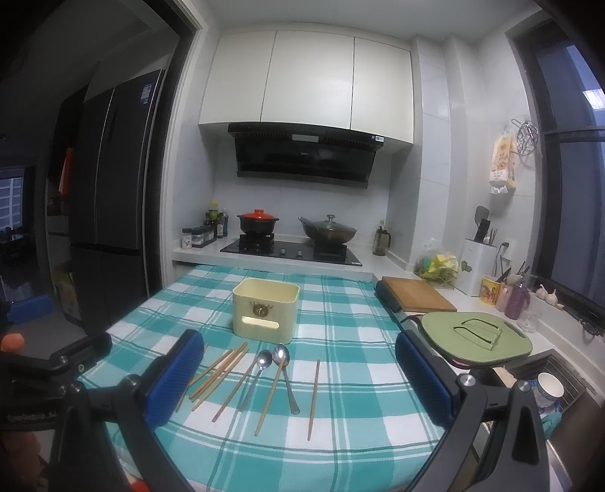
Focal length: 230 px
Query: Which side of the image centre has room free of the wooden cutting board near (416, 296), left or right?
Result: left
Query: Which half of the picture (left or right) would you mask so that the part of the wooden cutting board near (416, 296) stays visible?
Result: left
